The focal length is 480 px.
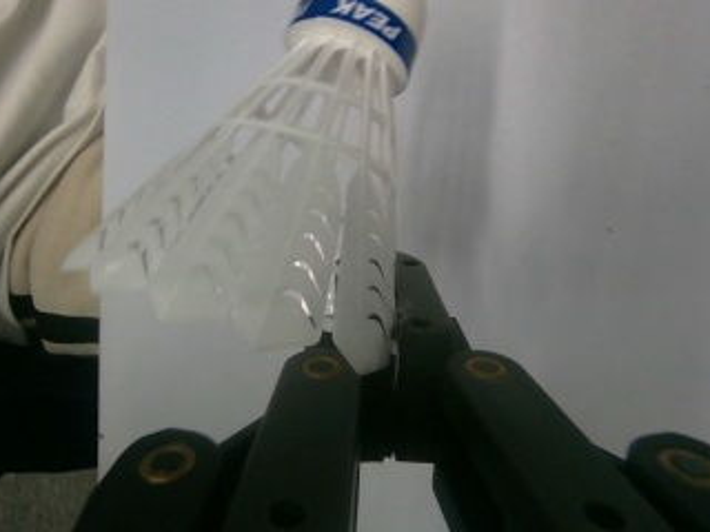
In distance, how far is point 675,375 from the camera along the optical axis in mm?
168

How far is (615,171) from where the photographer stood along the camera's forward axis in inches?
6.54

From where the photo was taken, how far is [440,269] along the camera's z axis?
0.575ft

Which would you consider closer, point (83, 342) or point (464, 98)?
point (464, 98)

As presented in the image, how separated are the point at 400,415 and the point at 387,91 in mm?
48

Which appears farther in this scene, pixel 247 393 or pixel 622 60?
pixel 247 393

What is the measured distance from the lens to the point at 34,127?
0.233 meters

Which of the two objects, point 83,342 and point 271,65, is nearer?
point 271,65

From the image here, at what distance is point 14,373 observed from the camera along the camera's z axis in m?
0.288

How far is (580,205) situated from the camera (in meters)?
0.168

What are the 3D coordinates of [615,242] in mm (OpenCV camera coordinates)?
(88, -8, 168)

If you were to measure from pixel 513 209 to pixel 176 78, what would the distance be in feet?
0.444

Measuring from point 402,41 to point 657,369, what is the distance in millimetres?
153

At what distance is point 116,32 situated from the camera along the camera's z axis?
0.184 metres

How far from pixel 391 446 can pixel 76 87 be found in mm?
249

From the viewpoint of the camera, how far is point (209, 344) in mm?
189

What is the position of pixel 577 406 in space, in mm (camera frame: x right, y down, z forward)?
(78, 49, 173)
